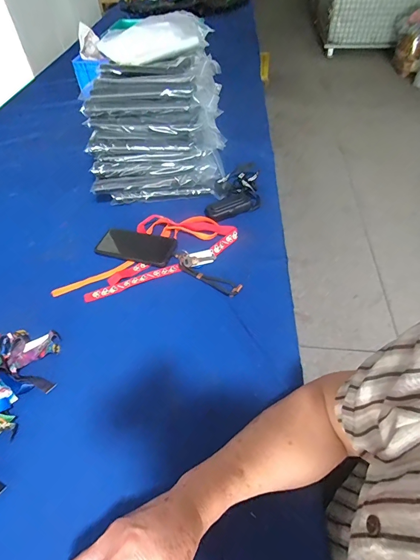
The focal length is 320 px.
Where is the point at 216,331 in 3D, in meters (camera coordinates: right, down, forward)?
(0.011, 0.089, 0.555)

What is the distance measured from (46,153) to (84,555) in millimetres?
1026

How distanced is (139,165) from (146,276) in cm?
29.6

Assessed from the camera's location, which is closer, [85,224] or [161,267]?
[161,267]

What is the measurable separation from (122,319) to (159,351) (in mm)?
97

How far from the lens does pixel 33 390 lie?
1.605ft

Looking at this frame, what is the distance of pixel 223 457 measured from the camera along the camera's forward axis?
0.369 metres

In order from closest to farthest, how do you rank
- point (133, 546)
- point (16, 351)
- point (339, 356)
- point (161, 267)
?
point (133, 546), point (16, 351), point (161, 267), point (339, 356)

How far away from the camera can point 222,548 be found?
371 mm

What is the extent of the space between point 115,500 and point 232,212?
58.0 centimetres

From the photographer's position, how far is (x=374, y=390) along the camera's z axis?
296 mm

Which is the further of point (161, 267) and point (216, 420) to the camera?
point (161, 267)

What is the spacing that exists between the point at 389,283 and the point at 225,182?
1.109 metres

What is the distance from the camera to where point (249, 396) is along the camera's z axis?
483mm

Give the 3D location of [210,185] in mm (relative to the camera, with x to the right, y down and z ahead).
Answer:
(1, -237, 816)

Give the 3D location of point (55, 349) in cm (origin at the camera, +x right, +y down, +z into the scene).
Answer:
(-25.7, 11.5, 53.9)

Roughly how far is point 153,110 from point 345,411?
0.702 metres

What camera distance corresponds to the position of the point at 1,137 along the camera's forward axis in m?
1.105

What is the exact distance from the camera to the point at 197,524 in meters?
0.324

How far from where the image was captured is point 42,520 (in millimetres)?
405

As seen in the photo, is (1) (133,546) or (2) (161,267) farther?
(2) (161,267)

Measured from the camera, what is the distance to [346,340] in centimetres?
139.3

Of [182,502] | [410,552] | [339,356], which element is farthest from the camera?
[339,356]
